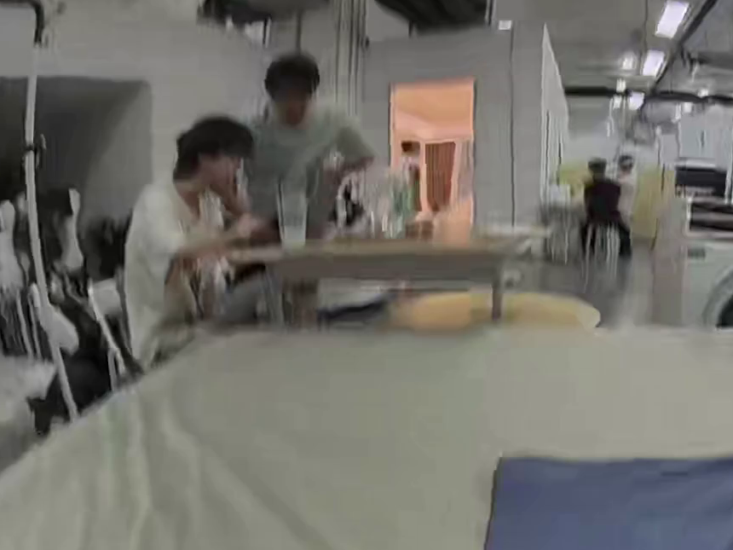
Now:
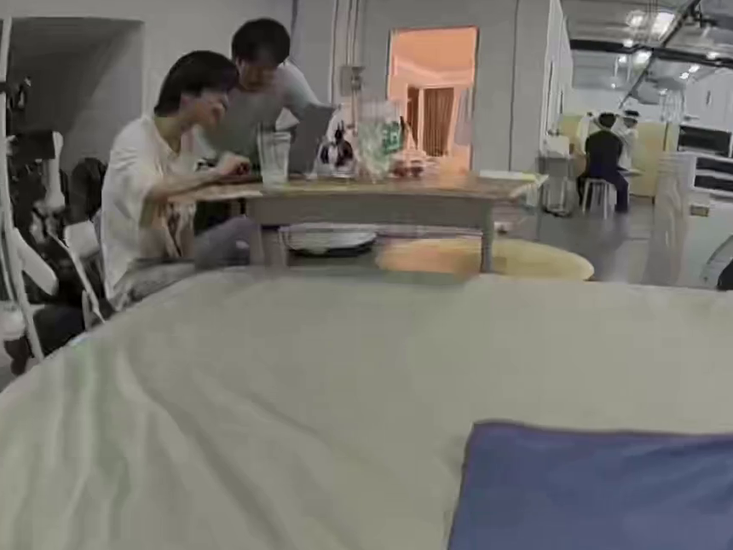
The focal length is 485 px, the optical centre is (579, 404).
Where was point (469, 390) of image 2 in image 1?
[492, 428]
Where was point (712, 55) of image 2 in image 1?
[703, 92]
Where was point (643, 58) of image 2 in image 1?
[637, 100]
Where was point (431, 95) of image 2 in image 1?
[432, 151]
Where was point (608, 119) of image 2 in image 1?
[605, 164]
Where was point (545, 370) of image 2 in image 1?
[559, 410]
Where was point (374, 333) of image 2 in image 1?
[401, 383]
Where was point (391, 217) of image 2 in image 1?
[405, 273]
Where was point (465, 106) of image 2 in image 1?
[466, 159]
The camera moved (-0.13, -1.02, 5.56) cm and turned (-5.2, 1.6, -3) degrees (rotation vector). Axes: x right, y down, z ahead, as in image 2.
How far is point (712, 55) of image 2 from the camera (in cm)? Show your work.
Same point in image 1: (703, 92)
Lens distortion: too large to triangulate
Depth ~ 627.9 cm
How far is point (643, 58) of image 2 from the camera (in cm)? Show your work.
Same point in image 1: (637, 100)
Lens distortion: too large to triangulate
Depth ~ 628.3 cm
